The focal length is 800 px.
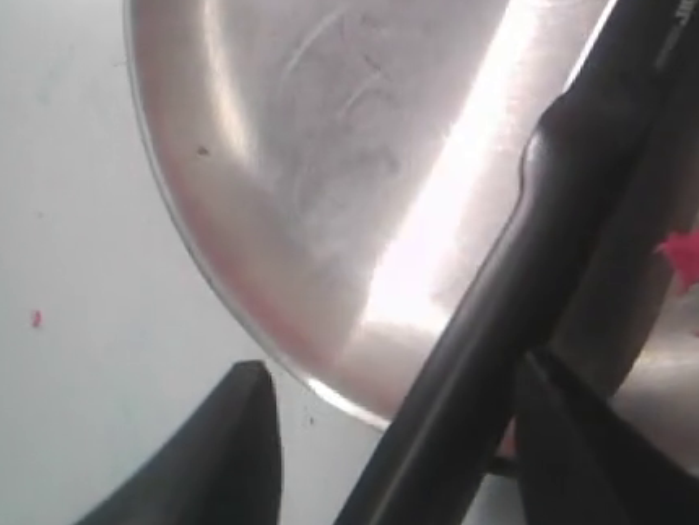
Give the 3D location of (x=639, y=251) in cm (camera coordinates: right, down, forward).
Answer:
(5.6, -0.2, 15.4)

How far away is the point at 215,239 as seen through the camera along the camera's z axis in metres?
0.223

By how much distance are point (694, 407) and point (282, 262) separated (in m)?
0.106

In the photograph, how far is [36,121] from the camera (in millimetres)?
291

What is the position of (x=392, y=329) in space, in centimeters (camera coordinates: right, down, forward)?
(1.0, 1.6, 18.9)

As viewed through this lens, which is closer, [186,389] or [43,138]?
[186,389]

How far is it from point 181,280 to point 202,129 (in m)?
0.045

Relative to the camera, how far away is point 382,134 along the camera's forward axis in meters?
0.197

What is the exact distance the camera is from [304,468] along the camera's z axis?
0.204 meters

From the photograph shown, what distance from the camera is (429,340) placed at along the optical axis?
0.183 m

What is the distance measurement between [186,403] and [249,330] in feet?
0.127

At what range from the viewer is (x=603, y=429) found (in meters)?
0.093

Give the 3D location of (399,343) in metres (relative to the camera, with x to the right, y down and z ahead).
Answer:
(0.012, 0.019, 0.187)

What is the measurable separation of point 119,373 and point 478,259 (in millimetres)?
128

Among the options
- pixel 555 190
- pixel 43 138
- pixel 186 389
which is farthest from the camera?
pixel 43 138

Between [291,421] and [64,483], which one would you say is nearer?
[291,421]

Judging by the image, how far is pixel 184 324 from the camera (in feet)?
0.774

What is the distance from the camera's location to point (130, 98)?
0.852 feet

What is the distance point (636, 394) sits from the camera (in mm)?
155

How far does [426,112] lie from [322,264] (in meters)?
0.046

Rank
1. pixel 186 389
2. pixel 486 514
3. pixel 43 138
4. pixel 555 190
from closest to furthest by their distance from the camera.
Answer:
pixel 555 190
pixel 486 514
pixel 186 389
pixel 43 138

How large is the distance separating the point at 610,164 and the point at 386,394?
0.241 ft

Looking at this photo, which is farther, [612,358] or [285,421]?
[285,421]
